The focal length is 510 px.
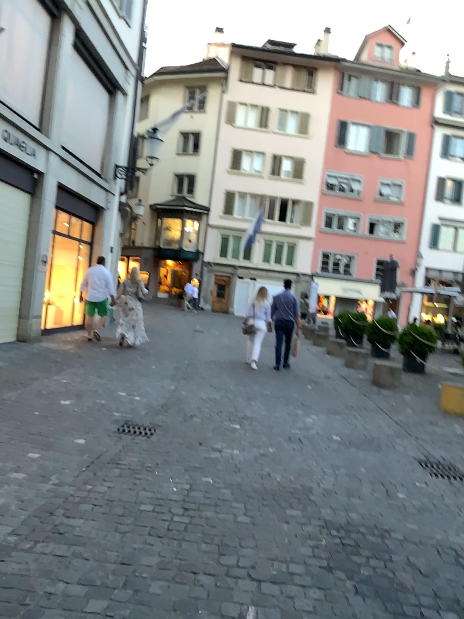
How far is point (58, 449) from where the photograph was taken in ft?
13.3

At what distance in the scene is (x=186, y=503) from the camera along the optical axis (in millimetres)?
3279

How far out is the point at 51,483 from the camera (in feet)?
11.1

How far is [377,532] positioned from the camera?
3.20 metres

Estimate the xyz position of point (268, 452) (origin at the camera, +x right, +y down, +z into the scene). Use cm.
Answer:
(33, 134, 459)

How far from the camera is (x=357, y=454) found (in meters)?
4.92

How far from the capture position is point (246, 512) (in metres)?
3.23

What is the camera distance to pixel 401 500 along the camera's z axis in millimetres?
3863

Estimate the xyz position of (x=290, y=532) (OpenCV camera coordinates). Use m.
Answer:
(0.35, 1.35, 3.03)

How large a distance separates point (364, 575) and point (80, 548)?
146cm

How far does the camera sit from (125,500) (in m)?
3.23

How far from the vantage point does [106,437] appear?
452cm

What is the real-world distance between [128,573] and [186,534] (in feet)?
1.59

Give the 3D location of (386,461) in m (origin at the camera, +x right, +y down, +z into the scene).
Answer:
(1.48, 1.51, 4.86)
